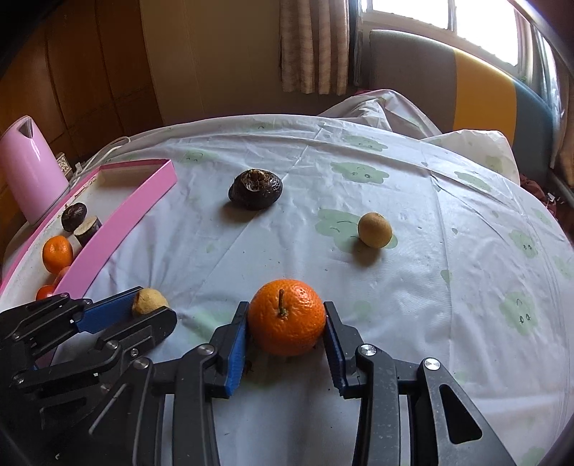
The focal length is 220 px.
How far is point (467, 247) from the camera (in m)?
0.150
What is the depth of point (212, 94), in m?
1.105
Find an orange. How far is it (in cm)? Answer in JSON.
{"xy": [286, 314], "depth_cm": 9.2}
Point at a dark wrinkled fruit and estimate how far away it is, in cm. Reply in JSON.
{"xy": [255, 188], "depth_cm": 18.2}
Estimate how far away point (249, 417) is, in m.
0.085
